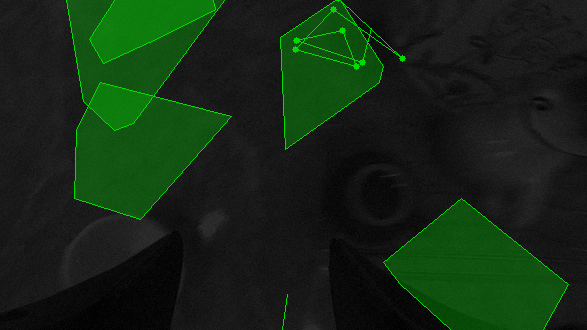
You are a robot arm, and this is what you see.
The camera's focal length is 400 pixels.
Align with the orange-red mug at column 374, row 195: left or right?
right
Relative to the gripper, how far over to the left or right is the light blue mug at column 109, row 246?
11.6 cm to the left
